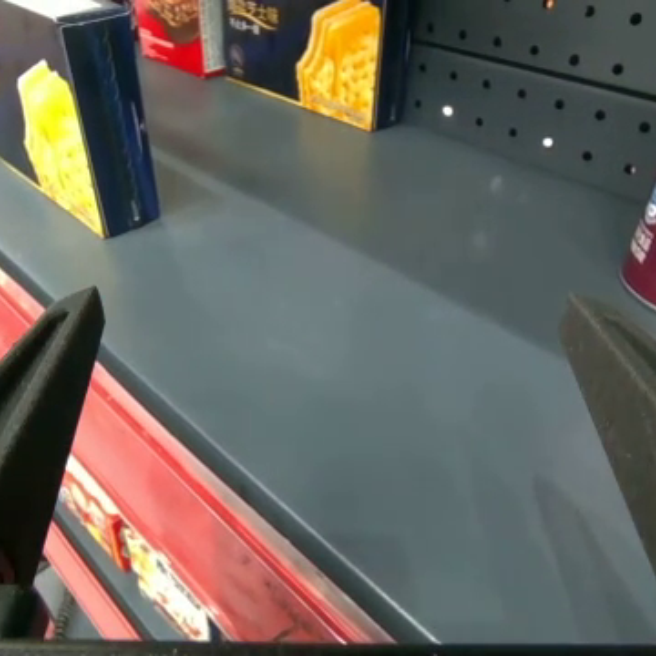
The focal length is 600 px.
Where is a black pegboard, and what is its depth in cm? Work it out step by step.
Location: (534, 101)
Opposite edges: (527, 165), (548, 76)
Apparent size = sqrt((548 - 527)^2 + (165 - 76)^2) = 91 px
Actual size ≈ 5.6 cm
Distance from the camera = focal length * actual size / apparent size = 600 * 5.6 / 91 = 36.9 cm
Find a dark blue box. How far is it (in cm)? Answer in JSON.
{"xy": [68, 110], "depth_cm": 27.3}
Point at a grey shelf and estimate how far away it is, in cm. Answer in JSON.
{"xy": [314, 201], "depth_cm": 35.9}
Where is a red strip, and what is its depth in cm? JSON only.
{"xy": [168, 463], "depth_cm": 21.5}
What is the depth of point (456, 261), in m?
0.32
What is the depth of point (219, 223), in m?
0.34
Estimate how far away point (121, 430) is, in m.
0.23
